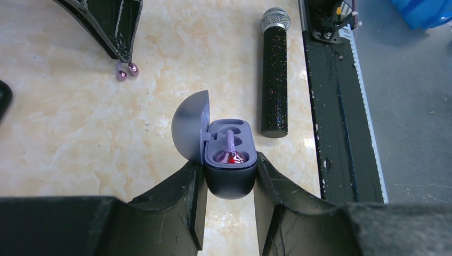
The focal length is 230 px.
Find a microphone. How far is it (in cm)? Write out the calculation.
Position in the image: (275, 23)
Opposite edges: (263, 72), (287, 72)
Size in the image = 287 − 263 = 24 px
Physical size ≈ 3.8 cm
Depth = focal length × physical size ÷ size in the image = 230 × 3.8 ÷ 24 = 36.4 cm
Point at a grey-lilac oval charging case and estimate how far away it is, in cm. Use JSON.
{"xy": [198, 135], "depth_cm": 10.9}
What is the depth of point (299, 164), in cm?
35.9
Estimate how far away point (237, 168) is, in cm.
10.7
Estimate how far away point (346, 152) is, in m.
0.39
